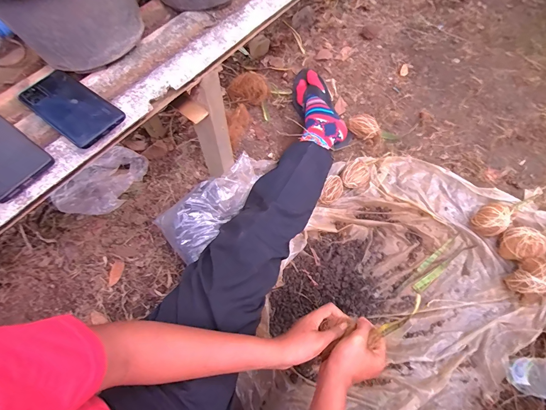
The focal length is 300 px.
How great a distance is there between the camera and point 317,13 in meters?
1.162

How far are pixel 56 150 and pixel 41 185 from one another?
49 millimetres

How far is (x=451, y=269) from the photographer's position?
2.427 ft

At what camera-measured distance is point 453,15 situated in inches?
47.44

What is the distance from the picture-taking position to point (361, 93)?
102.3 cm

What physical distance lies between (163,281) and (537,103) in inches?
50.71

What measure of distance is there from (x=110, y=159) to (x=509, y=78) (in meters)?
1.363

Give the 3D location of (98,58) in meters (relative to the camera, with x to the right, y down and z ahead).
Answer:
(-0.256, -0.215, 0.441)

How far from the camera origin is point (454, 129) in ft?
3.070

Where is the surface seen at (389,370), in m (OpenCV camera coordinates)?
(0.250, 0.355, 0.644)

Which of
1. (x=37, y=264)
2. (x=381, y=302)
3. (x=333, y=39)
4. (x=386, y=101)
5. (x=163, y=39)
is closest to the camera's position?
(x=163, y=39)

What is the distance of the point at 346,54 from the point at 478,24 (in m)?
0.551

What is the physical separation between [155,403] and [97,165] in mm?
709

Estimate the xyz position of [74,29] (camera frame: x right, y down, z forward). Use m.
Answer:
(-0.260, -0.229, 0.393)

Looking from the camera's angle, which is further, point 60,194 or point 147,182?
point 147,182

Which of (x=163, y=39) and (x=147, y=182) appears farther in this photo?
(x=147, y=182)

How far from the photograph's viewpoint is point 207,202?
0.764 m

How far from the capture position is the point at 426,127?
95.3 centimetres

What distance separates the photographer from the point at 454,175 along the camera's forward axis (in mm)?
846

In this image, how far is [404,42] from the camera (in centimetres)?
114.4

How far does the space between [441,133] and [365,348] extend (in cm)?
74.0

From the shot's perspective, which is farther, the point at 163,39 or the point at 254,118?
the point at 254,118

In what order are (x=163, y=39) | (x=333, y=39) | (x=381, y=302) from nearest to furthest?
(x=163, y=39)
(x=381, y=302)
(x=333, y=39)
